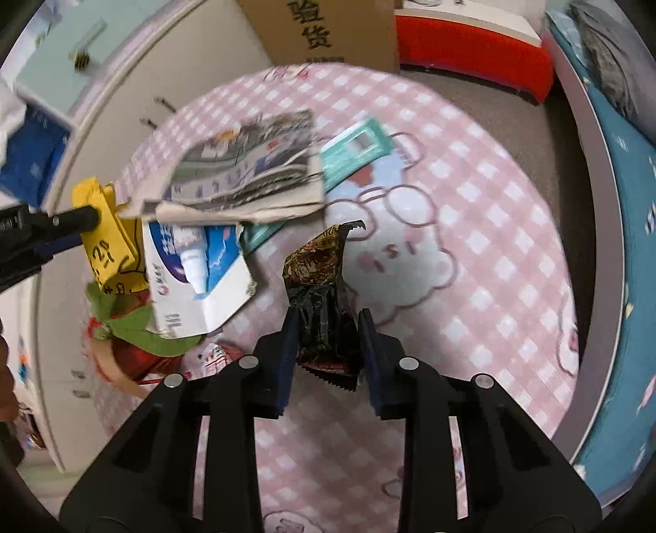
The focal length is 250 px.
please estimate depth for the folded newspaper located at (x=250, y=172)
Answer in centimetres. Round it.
15cm
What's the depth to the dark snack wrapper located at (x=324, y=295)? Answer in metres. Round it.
0.12m
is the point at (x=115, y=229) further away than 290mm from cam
No
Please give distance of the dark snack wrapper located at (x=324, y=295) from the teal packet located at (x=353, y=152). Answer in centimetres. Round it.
10cm
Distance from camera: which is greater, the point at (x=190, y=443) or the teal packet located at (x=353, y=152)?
The teal packet located at (x=353, y=152)
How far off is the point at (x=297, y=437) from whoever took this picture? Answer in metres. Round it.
0.13m
